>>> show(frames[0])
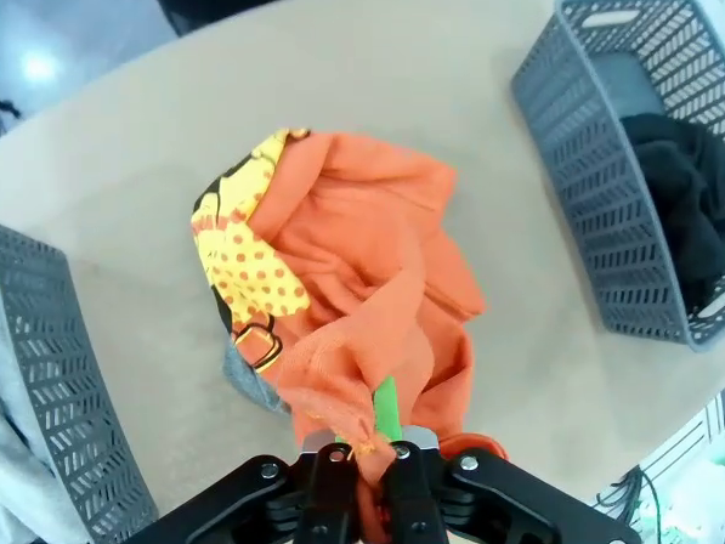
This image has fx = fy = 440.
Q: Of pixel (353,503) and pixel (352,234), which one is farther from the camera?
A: pixel (352,234)
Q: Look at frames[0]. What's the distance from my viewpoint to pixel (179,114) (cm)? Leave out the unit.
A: 36.6
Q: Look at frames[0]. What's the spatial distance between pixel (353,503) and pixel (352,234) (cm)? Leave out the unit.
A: 22.9
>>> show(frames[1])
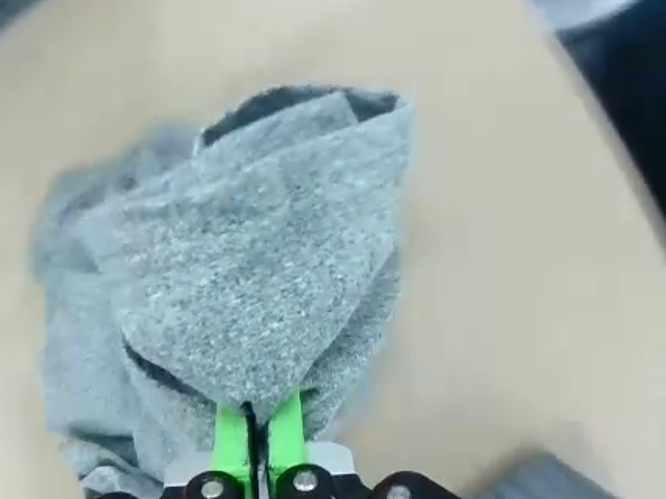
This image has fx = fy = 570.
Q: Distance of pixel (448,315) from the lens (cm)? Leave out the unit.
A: 36.2
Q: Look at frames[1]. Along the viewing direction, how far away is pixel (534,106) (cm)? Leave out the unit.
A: 35.7
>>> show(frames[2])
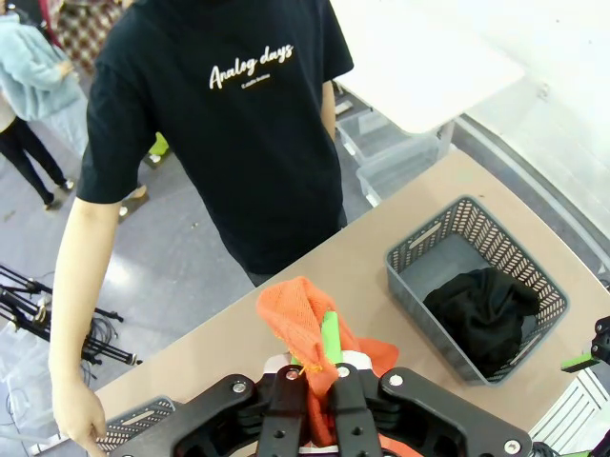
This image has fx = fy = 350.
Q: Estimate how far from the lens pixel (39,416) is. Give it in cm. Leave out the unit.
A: 136.3
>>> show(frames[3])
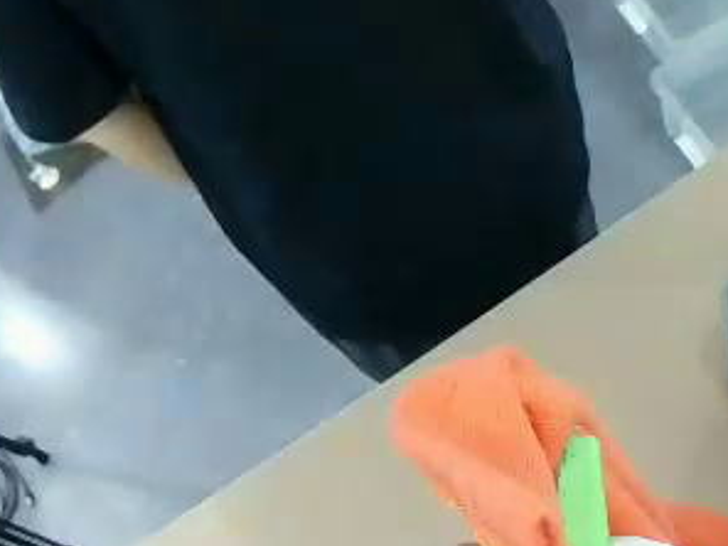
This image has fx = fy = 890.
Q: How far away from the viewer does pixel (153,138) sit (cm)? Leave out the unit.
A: 63.2
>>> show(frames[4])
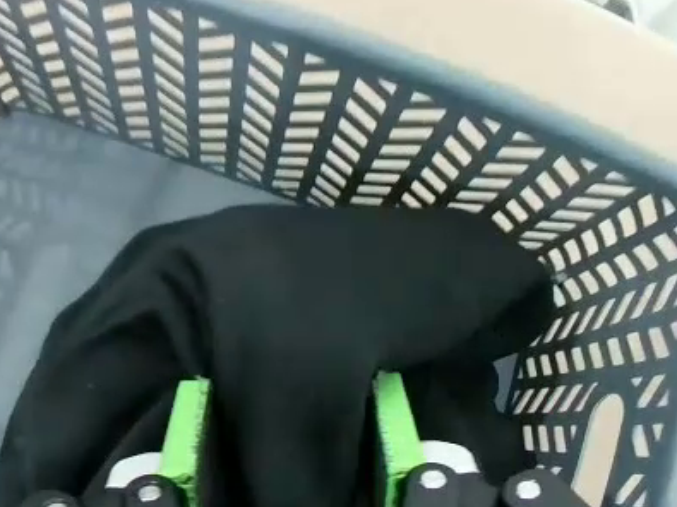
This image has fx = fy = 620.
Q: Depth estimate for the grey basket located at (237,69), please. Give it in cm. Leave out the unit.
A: 19.5
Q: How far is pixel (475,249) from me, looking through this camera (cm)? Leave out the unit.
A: 17.7
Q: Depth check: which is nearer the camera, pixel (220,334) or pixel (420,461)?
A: pixel (420,461)
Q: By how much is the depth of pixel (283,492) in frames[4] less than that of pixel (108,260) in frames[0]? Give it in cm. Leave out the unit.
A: 22.5
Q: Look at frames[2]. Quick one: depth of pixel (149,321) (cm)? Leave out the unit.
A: 170.7
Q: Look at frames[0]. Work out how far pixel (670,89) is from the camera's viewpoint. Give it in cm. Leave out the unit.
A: 38.6
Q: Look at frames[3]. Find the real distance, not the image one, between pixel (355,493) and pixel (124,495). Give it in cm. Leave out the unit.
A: 123.7
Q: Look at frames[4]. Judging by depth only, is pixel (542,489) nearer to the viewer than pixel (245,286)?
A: Yes
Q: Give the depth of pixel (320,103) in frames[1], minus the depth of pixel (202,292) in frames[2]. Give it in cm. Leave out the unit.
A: -159.7
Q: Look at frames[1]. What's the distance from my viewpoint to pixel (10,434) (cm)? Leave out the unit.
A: 33.4
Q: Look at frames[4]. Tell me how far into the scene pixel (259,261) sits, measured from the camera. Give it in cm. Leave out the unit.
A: 15.0
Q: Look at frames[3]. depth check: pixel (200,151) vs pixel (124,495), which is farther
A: pixel (124,495)
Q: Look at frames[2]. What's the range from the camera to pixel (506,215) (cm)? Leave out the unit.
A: 70.1
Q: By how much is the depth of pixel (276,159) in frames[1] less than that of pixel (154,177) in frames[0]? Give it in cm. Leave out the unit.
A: 23.5
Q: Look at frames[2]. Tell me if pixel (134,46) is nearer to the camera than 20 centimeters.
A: No
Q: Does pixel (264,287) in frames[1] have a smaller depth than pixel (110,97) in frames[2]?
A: Yes
